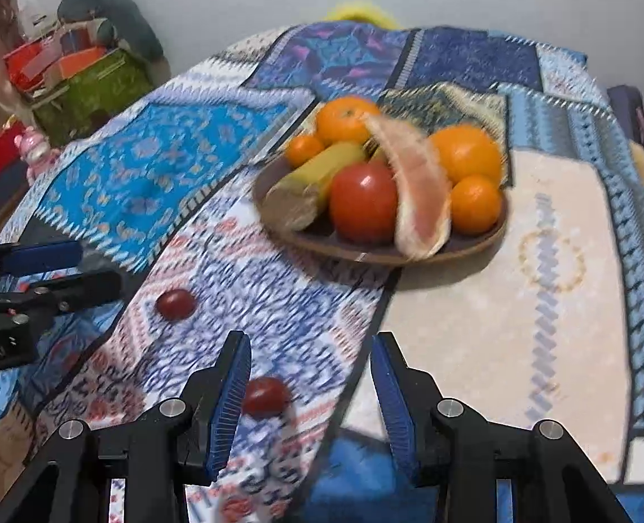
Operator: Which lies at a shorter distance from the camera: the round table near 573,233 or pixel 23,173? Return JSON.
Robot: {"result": "round table near 573,233"}
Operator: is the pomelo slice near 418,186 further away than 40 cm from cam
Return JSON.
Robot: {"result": false}
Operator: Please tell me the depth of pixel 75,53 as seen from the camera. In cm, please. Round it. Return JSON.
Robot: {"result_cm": 95}
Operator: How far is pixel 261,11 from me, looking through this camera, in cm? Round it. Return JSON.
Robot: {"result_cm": 108}
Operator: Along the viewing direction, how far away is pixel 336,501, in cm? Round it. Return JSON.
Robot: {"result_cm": 13}
